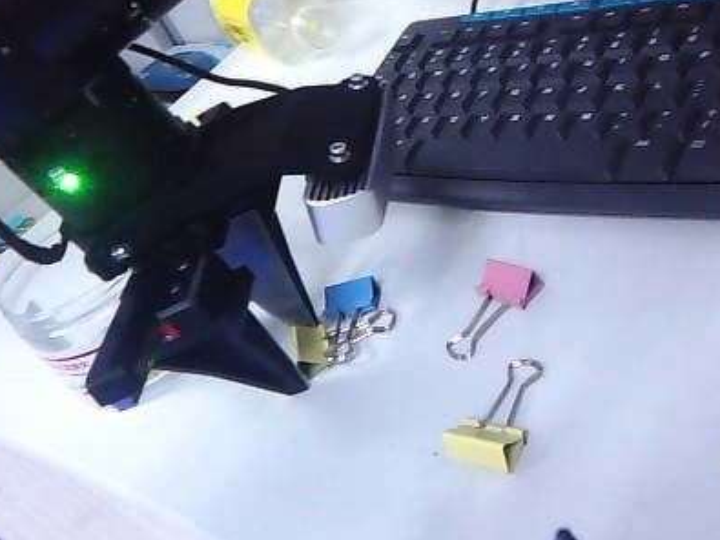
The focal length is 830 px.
depth from camera for the yellow-capped bottle at (256, 10)
Round it.
It's about 65 cm away.
depth from camera for the spot at pixel (250, 183)
Round it.
It's about 29 cm away.
depth from camera for the spot at pixel (201, 274)
Round it.
It's about 29 cm away.
depth from camera for the spot at pixel (188, 303)
Round it.
It's about 28 cm away.
depth from camera for the spot at pixel (558, 247)
Round it.
It's about 36 cm away.
depth from camera for the spot at pixel (390, 35)
Round it.
It's about 63 cm away.
From where this photo was taken, how far away is the spot at pixel (179, 519)? Round it.
It's roughly 35 cm from the lens.
What's the range from the camera to the spot at pixel (73, 99)? Round it.
It's 27 cm away.
